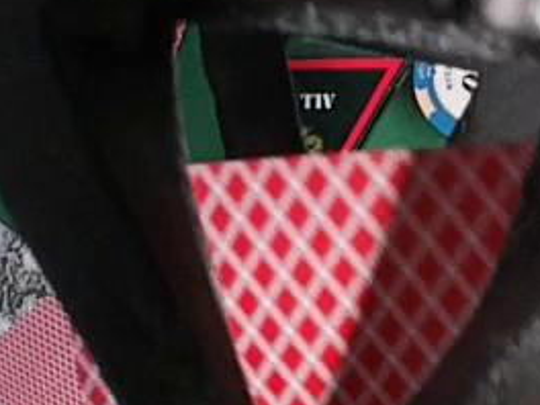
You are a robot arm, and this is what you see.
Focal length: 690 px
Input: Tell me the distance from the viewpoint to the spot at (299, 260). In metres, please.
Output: Approximately 0.062m.
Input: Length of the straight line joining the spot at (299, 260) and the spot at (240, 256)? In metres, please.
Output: About 0.006m.
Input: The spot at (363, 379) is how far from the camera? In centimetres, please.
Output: About 6.1cm from the camera.
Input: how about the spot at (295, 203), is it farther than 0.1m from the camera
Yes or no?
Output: no
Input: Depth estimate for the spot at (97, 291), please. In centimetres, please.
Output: That's 4.8cm.
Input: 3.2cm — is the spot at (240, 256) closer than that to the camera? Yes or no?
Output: no
